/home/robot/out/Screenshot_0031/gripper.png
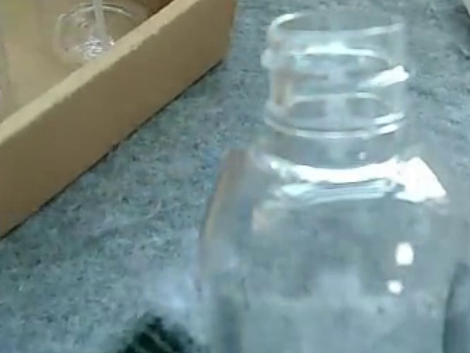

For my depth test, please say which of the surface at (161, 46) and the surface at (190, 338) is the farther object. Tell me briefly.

It's the surface at (161, 46).

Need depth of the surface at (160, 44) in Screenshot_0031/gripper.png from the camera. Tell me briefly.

About 195 millimetres from the camera.

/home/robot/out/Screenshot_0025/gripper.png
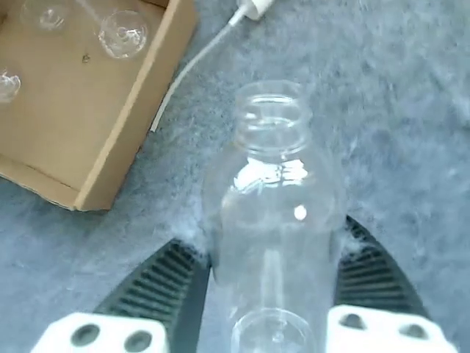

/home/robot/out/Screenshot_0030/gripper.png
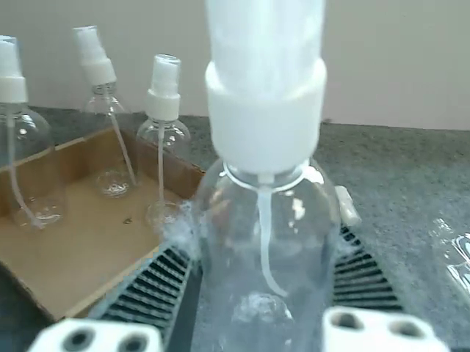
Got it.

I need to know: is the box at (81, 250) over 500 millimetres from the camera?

No.

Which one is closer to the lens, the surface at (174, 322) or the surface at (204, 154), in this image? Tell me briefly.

The surface at (174, 322), it seems.

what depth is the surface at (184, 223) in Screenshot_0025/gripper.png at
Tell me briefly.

Close to 227 millimetres.

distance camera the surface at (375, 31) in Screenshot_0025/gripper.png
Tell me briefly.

Roughly 226 millimetres.

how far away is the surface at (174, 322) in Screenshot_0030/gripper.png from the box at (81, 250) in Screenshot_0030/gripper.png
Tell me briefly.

That's roughly 206 millimetres.

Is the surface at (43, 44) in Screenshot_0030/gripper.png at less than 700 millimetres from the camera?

Yes.

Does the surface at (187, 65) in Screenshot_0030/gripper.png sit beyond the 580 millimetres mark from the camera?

No.

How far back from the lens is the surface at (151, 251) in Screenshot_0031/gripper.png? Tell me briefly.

192 millimetres from the camera.

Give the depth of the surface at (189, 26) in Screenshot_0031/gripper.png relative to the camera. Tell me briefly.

Around 202 millimetres.

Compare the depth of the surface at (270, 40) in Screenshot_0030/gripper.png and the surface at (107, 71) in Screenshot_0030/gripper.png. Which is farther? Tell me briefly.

That's the surface at (107, 71) in Screenshot_0030/gripper.png.

